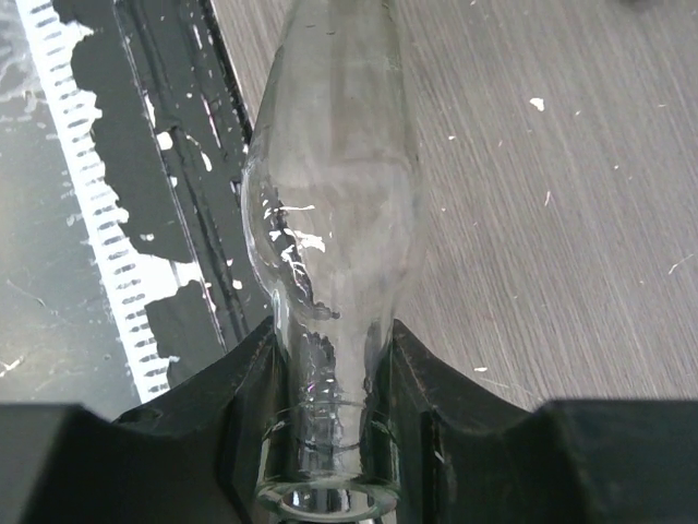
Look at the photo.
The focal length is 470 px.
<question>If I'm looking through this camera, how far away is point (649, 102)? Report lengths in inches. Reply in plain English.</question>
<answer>Point (649, 102) appears at a camera distance of 12.6 in.</answer>
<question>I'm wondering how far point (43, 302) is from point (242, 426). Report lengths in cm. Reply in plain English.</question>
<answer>Between point (242, 426) and point (43, 302), the distance is 31.4 cm.</answer>
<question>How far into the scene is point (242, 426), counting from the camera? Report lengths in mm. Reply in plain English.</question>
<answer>The range from the camera to point (242, 426) is 85 mm.</answer>
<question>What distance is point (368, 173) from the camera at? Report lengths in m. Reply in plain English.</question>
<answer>Point (368, 173) sits 0.123 m from the camera.</answer>
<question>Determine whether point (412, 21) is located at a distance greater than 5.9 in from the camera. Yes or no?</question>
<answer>Yes.</answer>
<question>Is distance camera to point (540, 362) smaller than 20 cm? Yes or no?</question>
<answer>No.</answer>
